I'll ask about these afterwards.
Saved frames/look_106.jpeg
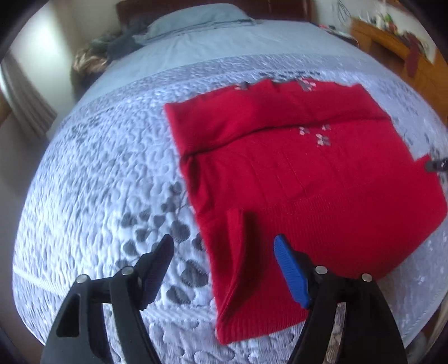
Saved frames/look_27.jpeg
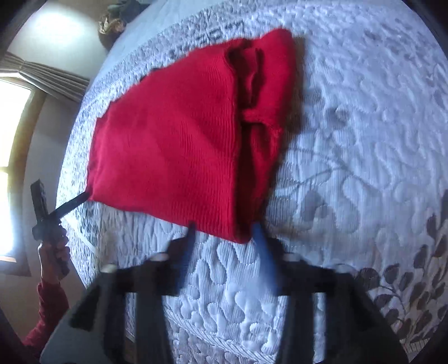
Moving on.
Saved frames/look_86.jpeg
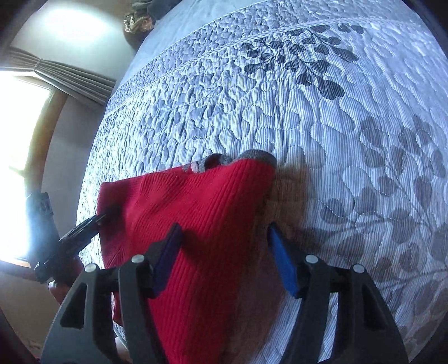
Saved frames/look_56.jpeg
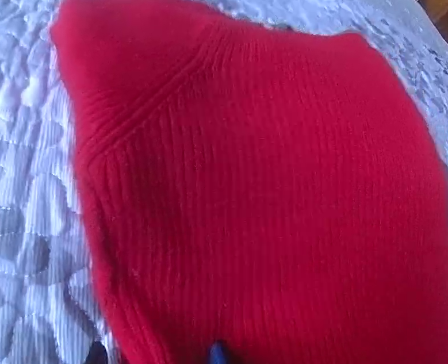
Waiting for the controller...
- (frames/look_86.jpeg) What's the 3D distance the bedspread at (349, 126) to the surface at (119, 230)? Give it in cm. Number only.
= 27.8
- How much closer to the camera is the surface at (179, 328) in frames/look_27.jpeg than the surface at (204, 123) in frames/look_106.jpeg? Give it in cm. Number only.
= 10.2
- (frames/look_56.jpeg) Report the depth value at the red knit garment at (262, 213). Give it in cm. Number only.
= 13.8
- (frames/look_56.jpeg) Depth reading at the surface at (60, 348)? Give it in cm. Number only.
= 10.8
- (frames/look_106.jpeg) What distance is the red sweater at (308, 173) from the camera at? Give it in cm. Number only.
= 19.8
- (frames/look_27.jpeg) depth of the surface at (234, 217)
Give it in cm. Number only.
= 13.2
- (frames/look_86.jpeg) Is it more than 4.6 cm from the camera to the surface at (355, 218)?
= yes
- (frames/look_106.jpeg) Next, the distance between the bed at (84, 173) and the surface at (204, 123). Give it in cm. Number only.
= 25.4
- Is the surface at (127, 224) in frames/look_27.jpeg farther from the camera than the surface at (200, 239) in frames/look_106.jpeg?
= yes
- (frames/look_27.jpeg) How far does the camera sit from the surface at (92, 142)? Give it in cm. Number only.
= 34.7
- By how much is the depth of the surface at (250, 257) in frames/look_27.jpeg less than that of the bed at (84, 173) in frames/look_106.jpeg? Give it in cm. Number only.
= 12.1
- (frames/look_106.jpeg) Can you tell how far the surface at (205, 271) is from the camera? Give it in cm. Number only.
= 15.5
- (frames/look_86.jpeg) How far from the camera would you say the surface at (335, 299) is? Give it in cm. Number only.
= 8.3
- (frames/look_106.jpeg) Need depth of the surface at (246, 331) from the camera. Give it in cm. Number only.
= 11.5
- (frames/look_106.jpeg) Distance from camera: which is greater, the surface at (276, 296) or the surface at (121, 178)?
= surface at (121, 178)
